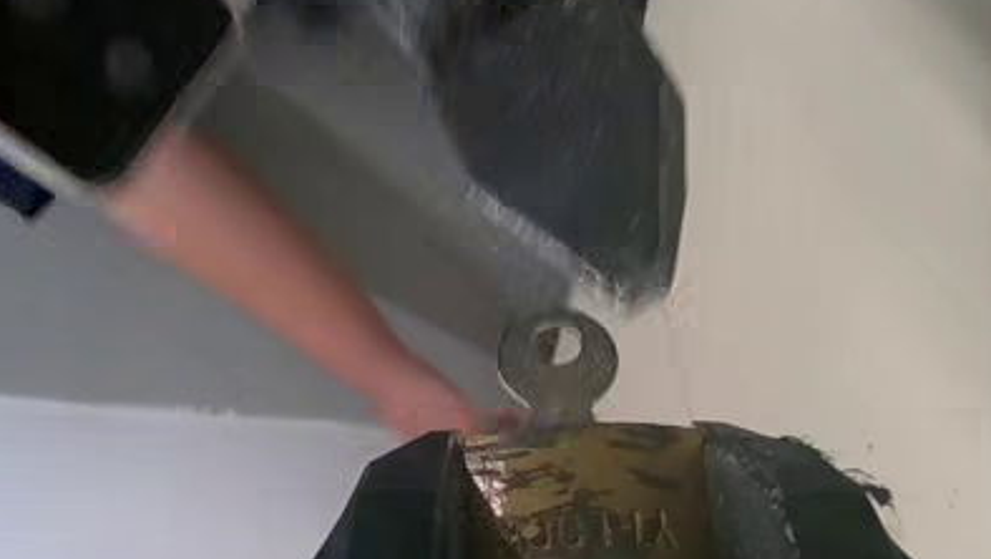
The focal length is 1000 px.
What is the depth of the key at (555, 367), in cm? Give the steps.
Actual size ≈ 1.4 cm
Opposite edges: (499, 367), (617, 367)
Size in pixels = 617 - 499 = 118 px
Distance = focal length × actual size / size in pixels = 1000 × 1.4 / 118 = 11.9 cm
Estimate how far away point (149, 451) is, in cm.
87.7
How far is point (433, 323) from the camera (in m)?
0.828
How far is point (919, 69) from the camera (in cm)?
27.4
